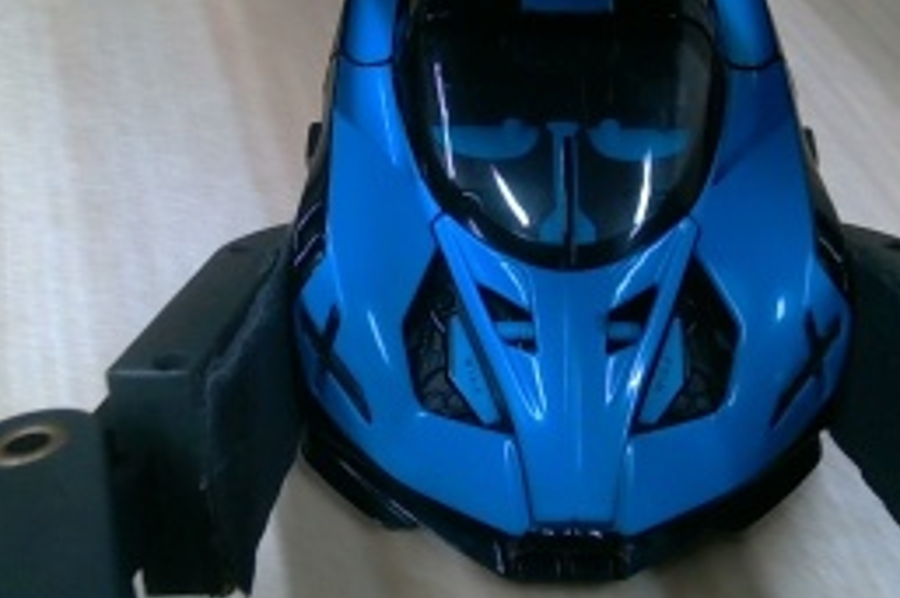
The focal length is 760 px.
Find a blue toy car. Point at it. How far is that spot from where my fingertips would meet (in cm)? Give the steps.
Where the fingertips would meet: at (552, 260), depth: about 11.2 cm
Blue toy car: at (572, 274), depth: about 7.7 cm
Forward = object depth - fingertip depth = 7.7 - 11.2 = -3.5 cm
Right of the fingertips: about -0.1 cm
Down from the fingertips: about -0.1 cm
Total distance = sqrt(forward^2 + right^2 + down^2) = sqrt((-3.5)^2 + (-0.1)^2 + (-0.1)^2) = 3.5 cm
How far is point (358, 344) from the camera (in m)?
0.077
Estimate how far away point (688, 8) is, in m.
0.088
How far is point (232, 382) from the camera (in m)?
0.066
